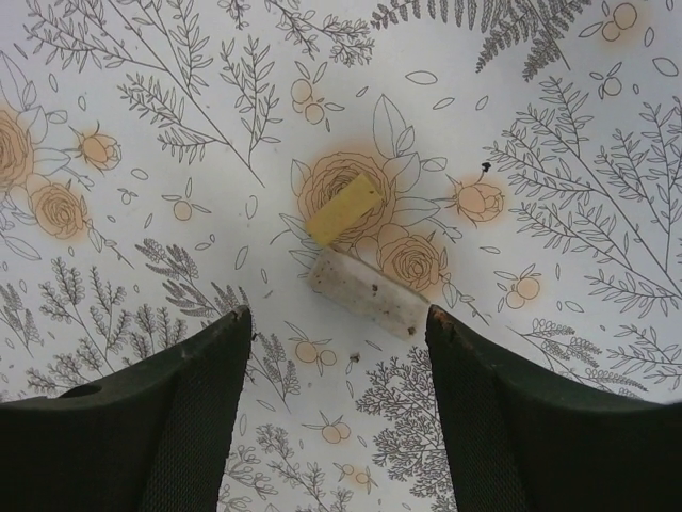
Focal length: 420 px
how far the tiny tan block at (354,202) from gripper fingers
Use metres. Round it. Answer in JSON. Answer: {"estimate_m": 0.04}
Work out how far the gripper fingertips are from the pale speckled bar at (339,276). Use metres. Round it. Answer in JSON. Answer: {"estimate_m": 0.03}
